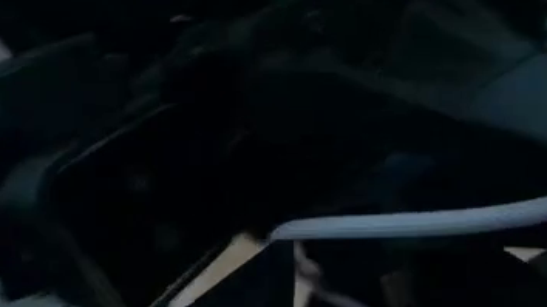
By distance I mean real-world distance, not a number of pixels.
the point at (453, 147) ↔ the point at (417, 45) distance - 2.7 cm
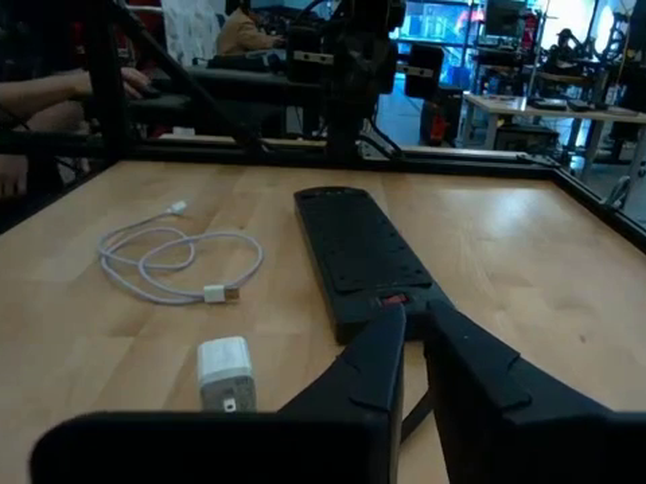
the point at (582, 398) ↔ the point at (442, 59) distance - 54.5 cm
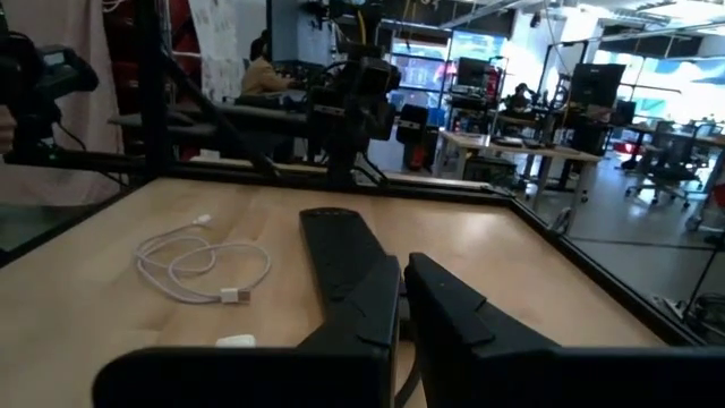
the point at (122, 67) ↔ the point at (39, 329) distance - 246.2 cm
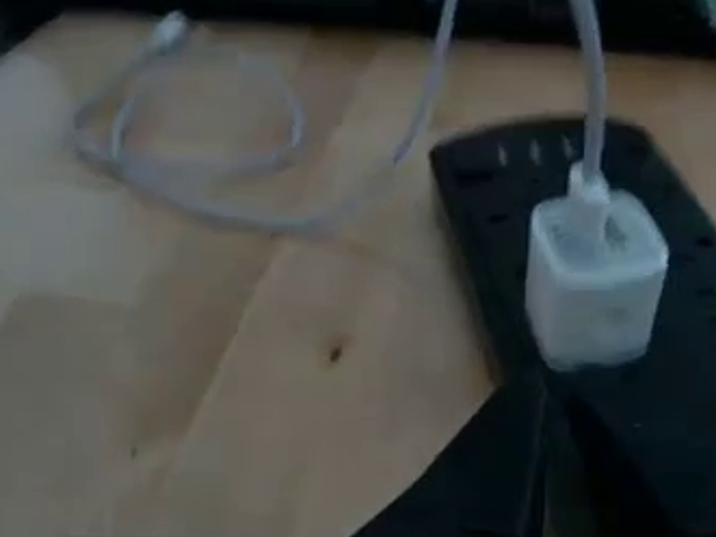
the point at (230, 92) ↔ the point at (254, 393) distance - 20.0 cm
